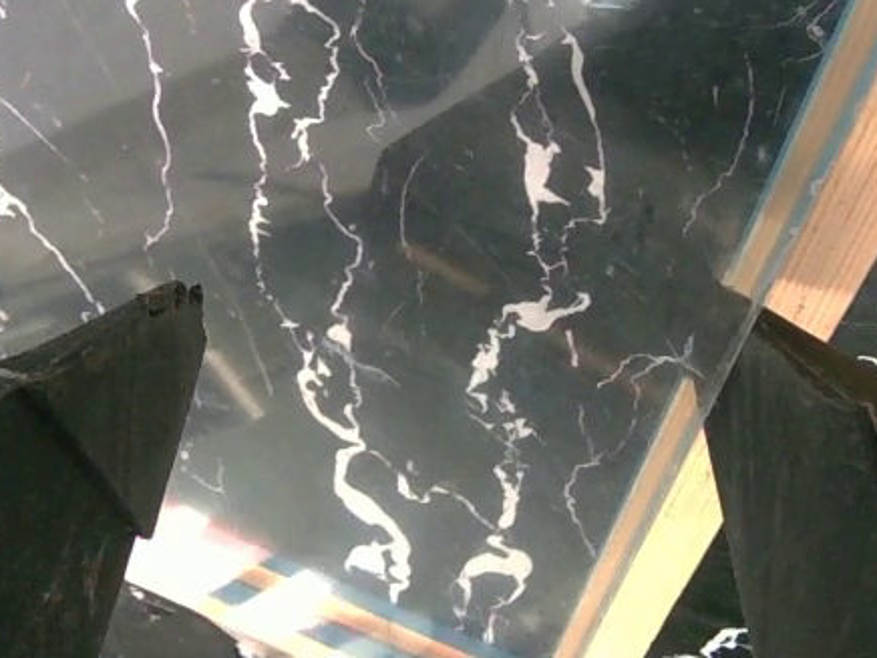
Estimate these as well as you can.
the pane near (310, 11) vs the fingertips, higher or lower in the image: higher
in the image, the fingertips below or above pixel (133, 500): above
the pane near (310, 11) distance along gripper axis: 0.067 m
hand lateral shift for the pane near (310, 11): 0.028 m left
